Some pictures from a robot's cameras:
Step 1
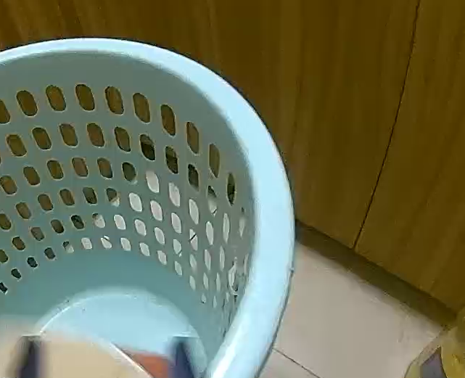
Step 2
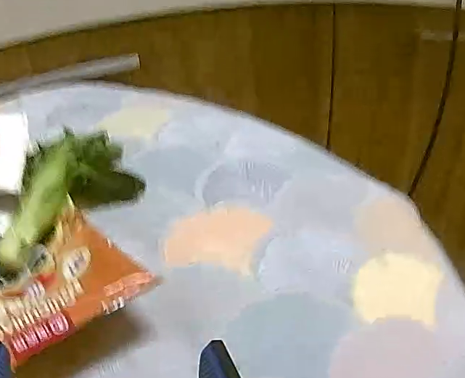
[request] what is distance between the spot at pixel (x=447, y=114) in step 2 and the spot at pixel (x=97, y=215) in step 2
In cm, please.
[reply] The real-world distance between the spot at pixel (x=447, y=114) in step 2 and the spot at pixel (x=97, y=215) in step 2 is approximately 57.3 centimetres.
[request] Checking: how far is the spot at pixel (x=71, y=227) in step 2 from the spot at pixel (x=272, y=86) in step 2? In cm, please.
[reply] The Euclidean distance from the spot at pixel (x=71, y=227) in step 2 to the spot at pixel (x=272, y=86) in step 2 measures 34.3 centimetres.
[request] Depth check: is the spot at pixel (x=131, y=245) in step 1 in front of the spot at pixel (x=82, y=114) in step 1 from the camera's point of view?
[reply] no
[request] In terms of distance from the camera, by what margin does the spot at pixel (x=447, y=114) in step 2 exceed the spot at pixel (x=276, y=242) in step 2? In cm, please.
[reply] From the camera, the spot at pixel (x=447, y=114) in step 2 is more distant than the spot at pixel (x=276, y=242) in step 2 by 39.8 centimetres.
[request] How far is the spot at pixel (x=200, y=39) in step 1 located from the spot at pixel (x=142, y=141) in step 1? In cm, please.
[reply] A straight line from the spot at pixel (x=200, y=39) in step 1 to the spot at pixel (x=142, y=141) in step 1 would be 44.4 centimetres long.
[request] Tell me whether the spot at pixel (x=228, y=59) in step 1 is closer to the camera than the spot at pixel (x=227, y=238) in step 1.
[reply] no
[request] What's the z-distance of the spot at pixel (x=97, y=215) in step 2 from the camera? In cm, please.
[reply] The distance between the camera and the spot at pixel (x=97, y=215) in step 2 comes out to 23.2 centimetres.
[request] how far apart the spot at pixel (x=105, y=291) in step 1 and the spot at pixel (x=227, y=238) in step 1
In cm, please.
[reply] As the crow flies, the spot at pixel (x=105, y=291) in step 1 to the spot at pixel (x=227, y=238) in step 1 is 18.5 centimetres.
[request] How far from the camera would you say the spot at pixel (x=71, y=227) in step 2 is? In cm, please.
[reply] Relative to the camera, the spot at pixel (x=71, y=227) in step 2 sits at a depth of 19.8 centimetres.
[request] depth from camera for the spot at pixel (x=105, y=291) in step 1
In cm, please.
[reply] The spot at pixel (x=105, y=291) in step 1 has a depth from the camera of 37.9 centimetres.
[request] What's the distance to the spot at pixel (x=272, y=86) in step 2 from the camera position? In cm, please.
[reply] The z-distance from the camera to the spot at pixel (x=272, y=86) in step 2 is 49.1 centimetres.
